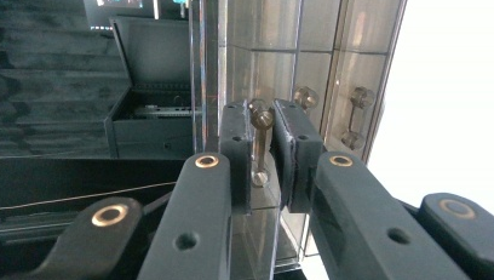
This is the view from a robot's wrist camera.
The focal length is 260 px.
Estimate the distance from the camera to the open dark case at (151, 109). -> 1.7 m from the camera.
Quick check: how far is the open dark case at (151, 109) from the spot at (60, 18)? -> Best guess: 0.8 m.
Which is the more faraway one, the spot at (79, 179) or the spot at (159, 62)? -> The spot at (159, 62) lies farther out.
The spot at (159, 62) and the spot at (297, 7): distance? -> roughly 1.6 m
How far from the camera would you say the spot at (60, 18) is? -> Its depth is about 1.7 m.
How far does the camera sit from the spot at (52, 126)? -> It's 1.9 m away.
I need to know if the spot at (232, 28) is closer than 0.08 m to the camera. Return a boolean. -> false
